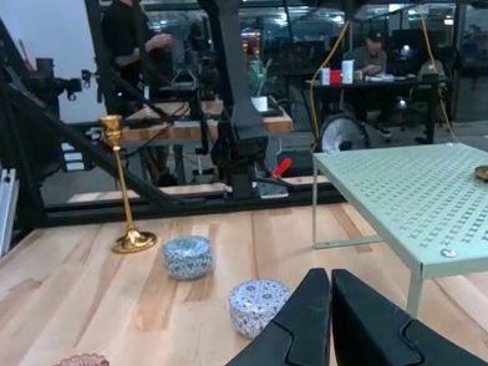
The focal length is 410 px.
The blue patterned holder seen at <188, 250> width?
The breadth of the blue patterned holder seen at <188, 250> is about 6.0 cm.
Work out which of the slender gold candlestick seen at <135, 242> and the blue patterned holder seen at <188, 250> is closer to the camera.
In the depth comparison of the slender gold candlestick seen at <135, 242> and the blue patterned holder seen at <188, 250>, the closer one is the blue patterned holder.
